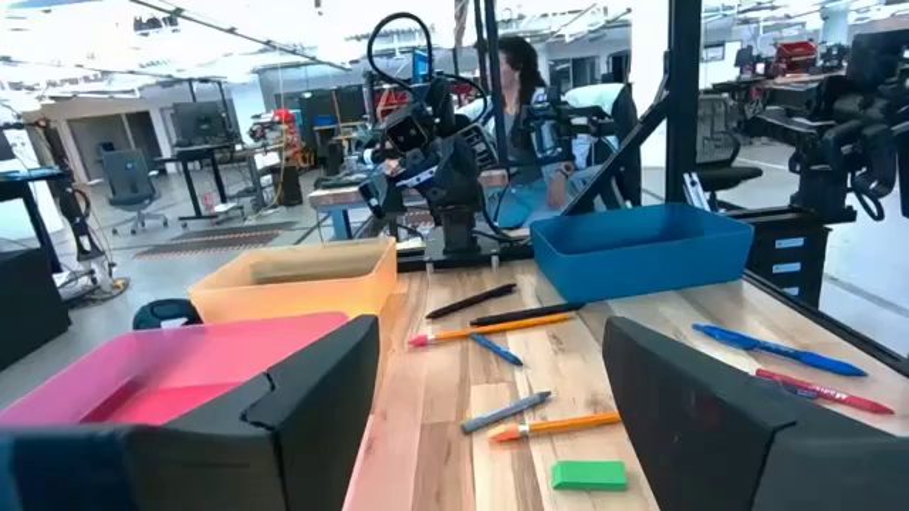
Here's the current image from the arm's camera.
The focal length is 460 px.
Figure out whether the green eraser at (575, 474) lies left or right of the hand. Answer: right
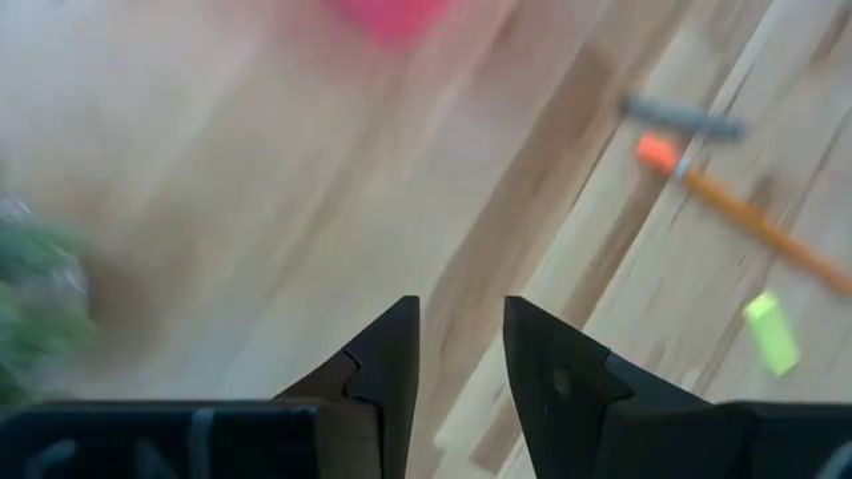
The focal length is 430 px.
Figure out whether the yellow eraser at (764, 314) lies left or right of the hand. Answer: right
